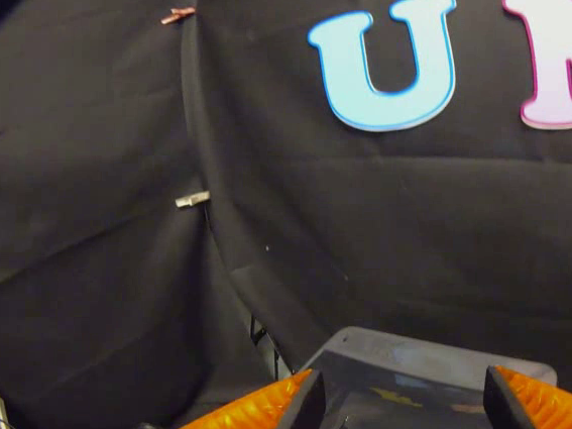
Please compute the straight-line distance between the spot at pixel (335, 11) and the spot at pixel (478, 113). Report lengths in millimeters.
410 millimeters.
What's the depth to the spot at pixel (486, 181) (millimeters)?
508 millimeters.
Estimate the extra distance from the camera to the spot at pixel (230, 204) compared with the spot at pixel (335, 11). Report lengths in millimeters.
458 millimeters.
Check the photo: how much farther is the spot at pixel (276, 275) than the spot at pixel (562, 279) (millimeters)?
614 millimeters.
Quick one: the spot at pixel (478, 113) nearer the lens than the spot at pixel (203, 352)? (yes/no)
Yes.
